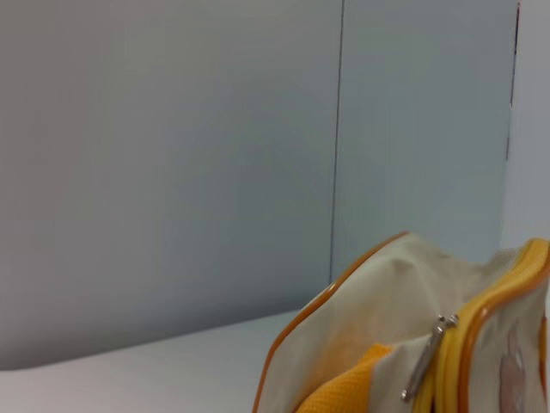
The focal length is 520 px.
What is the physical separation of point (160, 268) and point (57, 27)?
0.765 ft

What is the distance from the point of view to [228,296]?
0.57m

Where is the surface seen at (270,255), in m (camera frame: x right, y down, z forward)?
(0.001, 0.054, 0.602)

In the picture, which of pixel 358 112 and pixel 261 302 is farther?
pixel 358 112

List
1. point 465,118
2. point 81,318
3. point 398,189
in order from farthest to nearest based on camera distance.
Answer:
1. point 465,118
2. point 398,189
3. point 81,318

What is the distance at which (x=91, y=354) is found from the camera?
1.589ft

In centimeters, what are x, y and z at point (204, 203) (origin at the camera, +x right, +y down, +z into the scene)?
(-6.6, -0.5, 53.9)

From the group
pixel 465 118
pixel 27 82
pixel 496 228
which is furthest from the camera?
pixel 496 228

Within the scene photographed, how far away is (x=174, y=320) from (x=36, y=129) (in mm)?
226

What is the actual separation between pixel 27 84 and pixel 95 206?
4.48 inches

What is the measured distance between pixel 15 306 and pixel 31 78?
0.19 m

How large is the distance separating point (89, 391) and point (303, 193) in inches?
12.77

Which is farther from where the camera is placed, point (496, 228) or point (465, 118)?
point (496, 228)

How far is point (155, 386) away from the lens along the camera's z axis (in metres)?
0.42

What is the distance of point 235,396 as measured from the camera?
40.3 cm

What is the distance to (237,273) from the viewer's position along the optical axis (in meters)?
0.57

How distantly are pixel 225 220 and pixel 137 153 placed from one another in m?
0.12

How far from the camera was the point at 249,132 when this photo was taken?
564 mm

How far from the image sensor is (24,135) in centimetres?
42.5

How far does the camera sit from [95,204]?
468 mm

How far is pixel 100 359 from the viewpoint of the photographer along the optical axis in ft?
1.52

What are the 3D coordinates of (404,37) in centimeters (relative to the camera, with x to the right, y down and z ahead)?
(18.3, -23.2, 71.3)

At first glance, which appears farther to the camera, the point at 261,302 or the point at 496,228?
the point at 496,228
